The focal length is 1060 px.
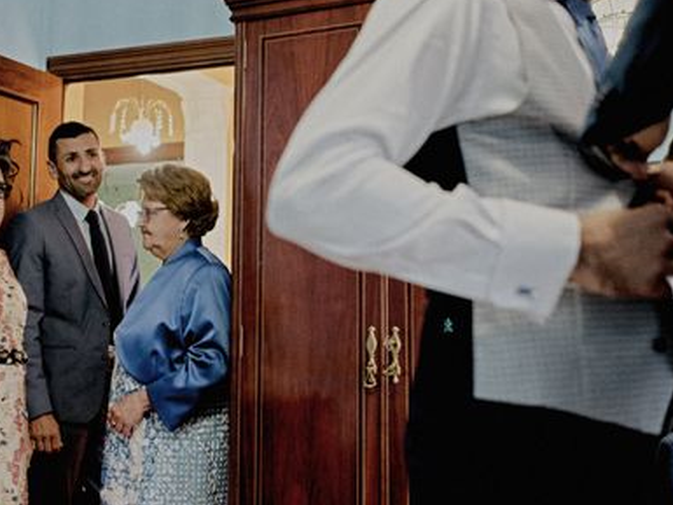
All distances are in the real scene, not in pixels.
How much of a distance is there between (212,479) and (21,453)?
63 centimetres

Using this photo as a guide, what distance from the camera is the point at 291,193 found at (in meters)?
0.92

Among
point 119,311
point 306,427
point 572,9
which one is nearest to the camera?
point 572,9

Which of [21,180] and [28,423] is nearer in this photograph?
[28,423]

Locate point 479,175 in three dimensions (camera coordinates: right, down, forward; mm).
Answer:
(132, -71, 980)

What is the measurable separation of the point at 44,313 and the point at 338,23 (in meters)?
1.55

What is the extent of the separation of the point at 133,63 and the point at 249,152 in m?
1.40

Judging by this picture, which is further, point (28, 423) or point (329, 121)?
point (28, 423)

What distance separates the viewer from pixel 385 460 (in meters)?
3.08

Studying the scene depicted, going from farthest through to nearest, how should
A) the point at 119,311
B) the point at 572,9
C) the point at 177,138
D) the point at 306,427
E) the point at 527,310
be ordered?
the point at 177,138 > the point at 119,311 > the point at 306,427 > the point at 572,9 > the point at 527,310

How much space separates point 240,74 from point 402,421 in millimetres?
1213

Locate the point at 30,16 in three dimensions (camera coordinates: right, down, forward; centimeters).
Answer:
(-136, -105, 464)

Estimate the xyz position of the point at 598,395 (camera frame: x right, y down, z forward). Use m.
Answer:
(0.23, 0.13, 0.96)

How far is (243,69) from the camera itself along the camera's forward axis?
11.1 ft

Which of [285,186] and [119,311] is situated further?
[119,311]

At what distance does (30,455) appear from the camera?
353cm

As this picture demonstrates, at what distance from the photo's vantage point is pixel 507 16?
0.98 meters

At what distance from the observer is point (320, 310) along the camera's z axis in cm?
320

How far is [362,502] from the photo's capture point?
3093 millimetres

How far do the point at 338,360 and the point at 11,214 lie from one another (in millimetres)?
1809

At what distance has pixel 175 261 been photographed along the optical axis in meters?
3.41

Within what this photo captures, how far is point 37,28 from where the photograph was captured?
15.3ft

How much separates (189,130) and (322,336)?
171 inches
